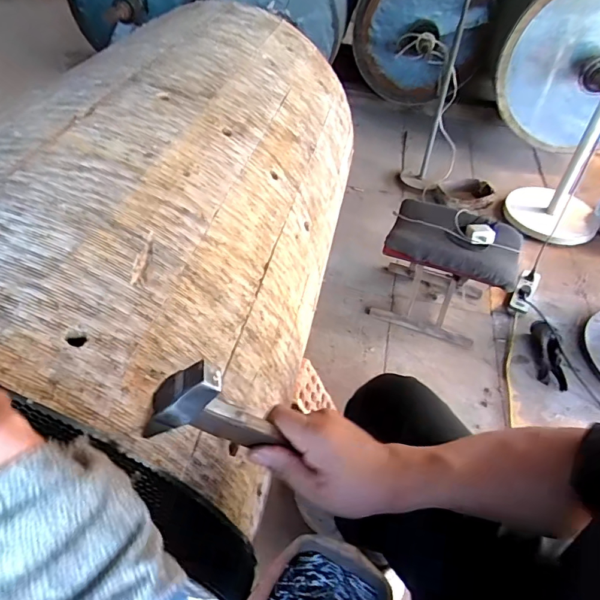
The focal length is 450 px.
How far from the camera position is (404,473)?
38.6 cm

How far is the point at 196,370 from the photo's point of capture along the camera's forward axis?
0.32 m

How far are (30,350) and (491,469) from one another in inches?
15.32

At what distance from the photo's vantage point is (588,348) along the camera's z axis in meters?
1.24

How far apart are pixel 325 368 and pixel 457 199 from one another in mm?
892

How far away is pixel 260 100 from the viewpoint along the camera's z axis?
0.72 m

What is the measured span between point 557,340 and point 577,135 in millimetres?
992

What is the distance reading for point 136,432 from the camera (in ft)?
1.17

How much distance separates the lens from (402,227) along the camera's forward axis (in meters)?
1.16

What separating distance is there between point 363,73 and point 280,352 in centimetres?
187.7

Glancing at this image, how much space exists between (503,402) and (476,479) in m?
0.82

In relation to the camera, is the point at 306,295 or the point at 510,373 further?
the point at 510,373

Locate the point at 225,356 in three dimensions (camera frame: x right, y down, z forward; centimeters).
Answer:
(-7.6, 5.7, 45.8)

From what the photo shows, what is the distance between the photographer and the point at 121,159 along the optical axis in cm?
49.9

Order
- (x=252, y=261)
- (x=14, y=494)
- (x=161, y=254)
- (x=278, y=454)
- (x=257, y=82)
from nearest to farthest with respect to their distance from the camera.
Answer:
(x=14, y=494)
(x=278, y=454)
(x=161, y=254)
(x=252, y=261)
(x=257, y=82)

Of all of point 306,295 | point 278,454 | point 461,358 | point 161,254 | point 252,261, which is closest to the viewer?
point 278,454

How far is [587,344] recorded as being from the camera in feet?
4.10

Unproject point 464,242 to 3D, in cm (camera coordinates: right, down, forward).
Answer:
(40.9, -14.2, 111.8)

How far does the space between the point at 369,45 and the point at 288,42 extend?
1.23 metres

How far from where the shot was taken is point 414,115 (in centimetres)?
211.2

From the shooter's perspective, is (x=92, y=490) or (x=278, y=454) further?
(x=278, y=454)

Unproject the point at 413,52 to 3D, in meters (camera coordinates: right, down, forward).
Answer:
(0.460, -1.002, 1.828)
